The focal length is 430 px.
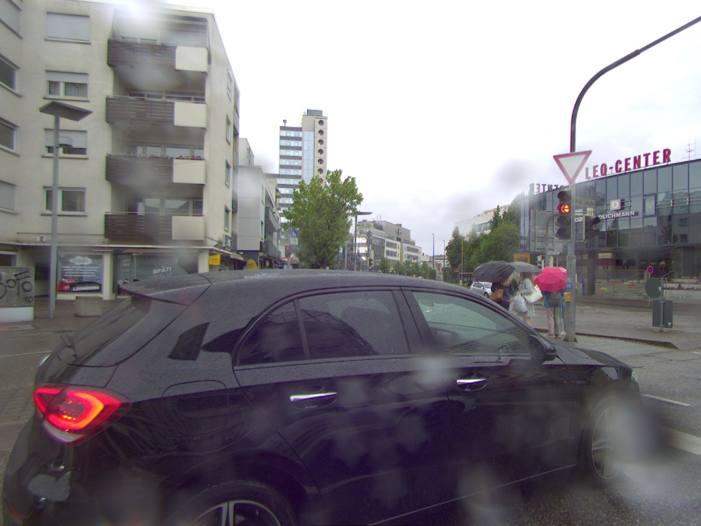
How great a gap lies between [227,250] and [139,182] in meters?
6.83

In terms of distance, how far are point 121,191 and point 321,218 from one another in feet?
40.3

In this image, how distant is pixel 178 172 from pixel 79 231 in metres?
5.60

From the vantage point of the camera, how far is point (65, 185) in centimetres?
2171

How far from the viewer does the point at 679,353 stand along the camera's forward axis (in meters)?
8.31

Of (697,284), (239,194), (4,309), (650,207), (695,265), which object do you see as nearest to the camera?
(4,309)

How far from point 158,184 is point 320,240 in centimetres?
1208

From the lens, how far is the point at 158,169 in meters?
23.4

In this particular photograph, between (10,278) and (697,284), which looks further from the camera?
(697,284)

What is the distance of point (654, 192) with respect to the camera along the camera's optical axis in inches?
1541

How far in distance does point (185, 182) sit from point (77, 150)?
29.4 feet

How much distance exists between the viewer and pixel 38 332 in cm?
1033

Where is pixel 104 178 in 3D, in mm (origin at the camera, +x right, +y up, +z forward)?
(-12264, 4046, 21823)

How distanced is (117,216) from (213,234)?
4.72 metres

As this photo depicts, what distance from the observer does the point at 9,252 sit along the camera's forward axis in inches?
838

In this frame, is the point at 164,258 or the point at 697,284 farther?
the point at 697,284

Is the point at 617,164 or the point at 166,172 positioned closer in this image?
the point at 617,164

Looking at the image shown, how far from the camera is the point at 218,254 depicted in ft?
84.7

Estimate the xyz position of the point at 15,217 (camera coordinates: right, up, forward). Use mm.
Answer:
(-16242, 2117, 21297)

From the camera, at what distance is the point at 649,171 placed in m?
9.09

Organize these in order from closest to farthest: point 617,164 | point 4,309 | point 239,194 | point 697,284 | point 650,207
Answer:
point 617,164 < point 4,309 < point 239,194 < point 697,284 < point 650,207

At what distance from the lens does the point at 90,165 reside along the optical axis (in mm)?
21763

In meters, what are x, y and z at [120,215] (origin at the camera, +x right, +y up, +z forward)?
(-11.29, 2.27, 21.50)
